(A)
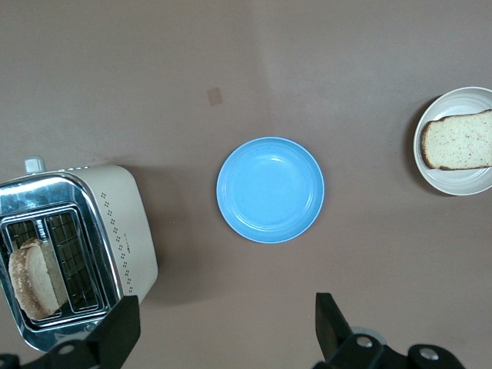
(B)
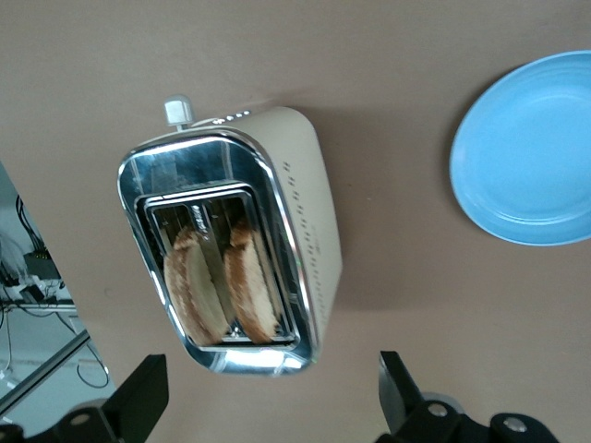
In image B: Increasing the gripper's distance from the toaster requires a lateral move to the right.
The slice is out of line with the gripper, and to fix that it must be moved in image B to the right.
